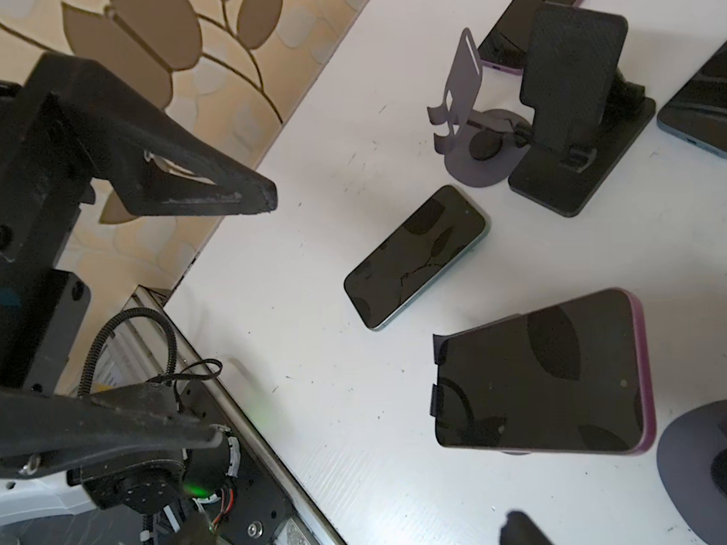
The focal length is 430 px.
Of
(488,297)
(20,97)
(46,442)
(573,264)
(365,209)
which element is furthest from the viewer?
(365,209)

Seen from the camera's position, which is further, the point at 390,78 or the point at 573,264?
the point at 390,78

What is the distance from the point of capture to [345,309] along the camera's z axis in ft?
1.472

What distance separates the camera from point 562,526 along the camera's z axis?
0.293 m

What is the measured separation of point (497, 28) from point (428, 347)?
33.5cm

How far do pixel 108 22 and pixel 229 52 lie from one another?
150mm

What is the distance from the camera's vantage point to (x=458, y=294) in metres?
0.396

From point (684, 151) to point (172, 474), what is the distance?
1.636 ft

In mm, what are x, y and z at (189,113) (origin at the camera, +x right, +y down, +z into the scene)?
(-237, -202, 594)

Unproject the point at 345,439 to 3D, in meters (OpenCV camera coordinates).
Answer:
(-0.016, 0.143, 0.394)

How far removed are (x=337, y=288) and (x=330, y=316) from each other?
0.097ft

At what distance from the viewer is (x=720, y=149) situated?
336 millimetres

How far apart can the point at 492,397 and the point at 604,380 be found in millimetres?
72

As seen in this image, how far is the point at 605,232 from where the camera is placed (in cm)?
35.6

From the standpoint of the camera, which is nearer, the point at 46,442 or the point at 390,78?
the point at 46,442

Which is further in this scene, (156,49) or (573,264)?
(156,49)

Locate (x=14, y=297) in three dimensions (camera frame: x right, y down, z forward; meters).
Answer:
(-0.123, 0.008, 0.150)

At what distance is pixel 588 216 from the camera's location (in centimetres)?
36.8

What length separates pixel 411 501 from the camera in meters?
0.346

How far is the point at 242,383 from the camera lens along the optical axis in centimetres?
47.8

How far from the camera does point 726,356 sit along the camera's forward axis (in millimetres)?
290

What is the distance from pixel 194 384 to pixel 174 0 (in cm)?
43.0

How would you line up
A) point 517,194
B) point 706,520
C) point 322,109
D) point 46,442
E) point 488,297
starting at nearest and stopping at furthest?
point 46,442 < point 706,520 < point 488,297 < point 517,194 < point 322,109
